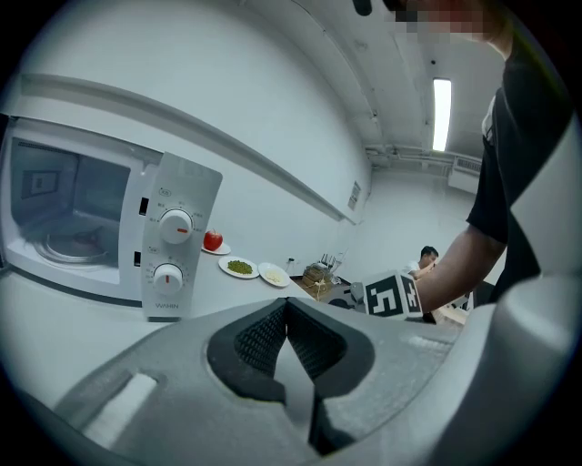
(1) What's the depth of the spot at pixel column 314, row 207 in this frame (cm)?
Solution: 216.3 cm.
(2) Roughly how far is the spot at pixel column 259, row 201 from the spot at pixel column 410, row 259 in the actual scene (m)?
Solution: 3.087 m.
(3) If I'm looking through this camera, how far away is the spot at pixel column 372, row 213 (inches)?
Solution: 120.8 in.
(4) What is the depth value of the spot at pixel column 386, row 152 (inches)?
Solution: 91.4 in.
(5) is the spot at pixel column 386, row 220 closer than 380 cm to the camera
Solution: Yes.
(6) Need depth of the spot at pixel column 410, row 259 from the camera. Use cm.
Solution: 227.2 cm.
